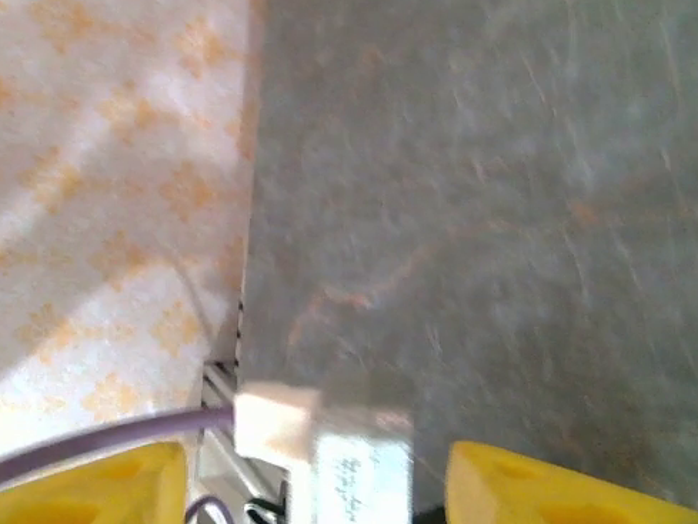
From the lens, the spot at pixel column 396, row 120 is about 32 centimetres away.
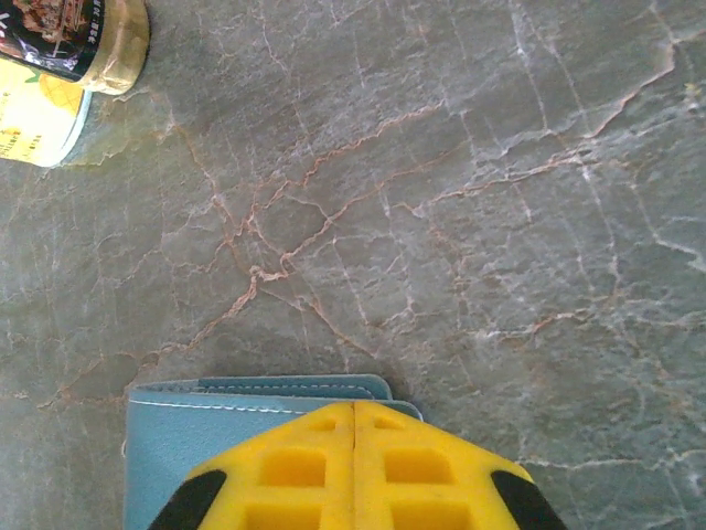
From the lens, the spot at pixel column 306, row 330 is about 11 centimetres away.
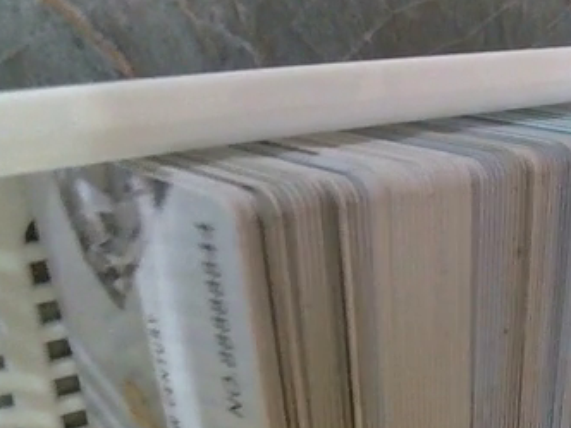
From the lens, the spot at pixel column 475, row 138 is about 8 centimetres away.
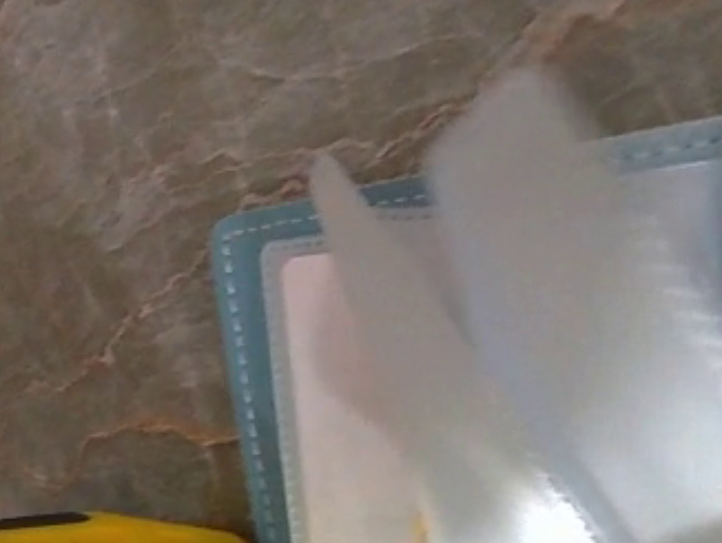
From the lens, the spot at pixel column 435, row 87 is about 12 centimetres away.
